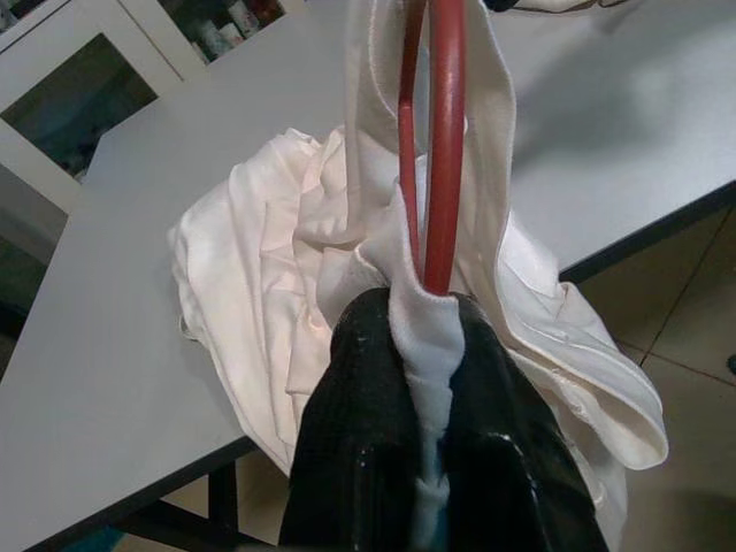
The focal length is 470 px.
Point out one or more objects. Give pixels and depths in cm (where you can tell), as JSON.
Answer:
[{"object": "shirt", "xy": [276, 288], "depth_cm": 30.3}, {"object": "hanger", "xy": [443, 173]}]

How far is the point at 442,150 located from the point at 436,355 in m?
0.03

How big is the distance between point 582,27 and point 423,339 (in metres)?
0.40

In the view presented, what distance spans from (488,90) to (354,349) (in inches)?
2.16

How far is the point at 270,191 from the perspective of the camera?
14.48 inches

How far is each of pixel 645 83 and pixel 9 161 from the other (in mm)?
1020

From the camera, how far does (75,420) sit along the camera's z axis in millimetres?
345

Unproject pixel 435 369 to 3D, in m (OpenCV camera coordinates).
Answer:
(0.009, 0.012, 0.064)

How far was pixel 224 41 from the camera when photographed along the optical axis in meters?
1.06

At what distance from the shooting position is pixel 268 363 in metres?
0.28

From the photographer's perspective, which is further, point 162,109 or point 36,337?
point 162,109

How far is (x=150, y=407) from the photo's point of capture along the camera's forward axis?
1.036ft

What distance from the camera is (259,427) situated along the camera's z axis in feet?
0.86

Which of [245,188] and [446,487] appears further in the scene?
[245,188]

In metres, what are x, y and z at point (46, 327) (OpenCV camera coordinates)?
(-0.324, 0.048, 0.462)

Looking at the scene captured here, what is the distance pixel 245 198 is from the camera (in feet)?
1.22

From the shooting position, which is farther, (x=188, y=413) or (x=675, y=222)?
(x=188, y=413)

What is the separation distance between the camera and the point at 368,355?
63mm
